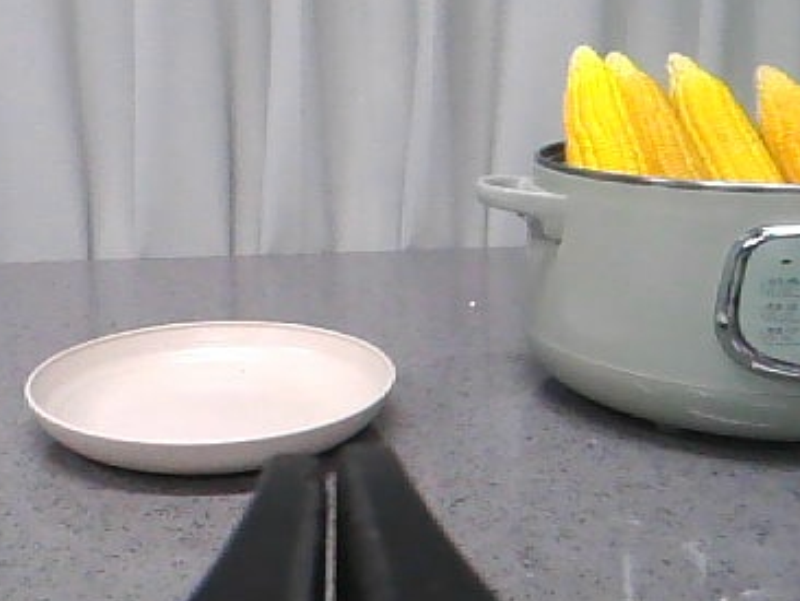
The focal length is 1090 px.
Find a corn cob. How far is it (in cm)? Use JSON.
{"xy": [715, 123], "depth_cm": 66.5}
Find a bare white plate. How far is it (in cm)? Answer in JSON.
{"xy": [178, 396], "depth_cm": 59.7}
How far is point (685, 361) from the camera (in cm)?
52.0
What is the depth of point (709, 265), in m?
0.509
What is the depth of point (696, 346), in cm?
51.6
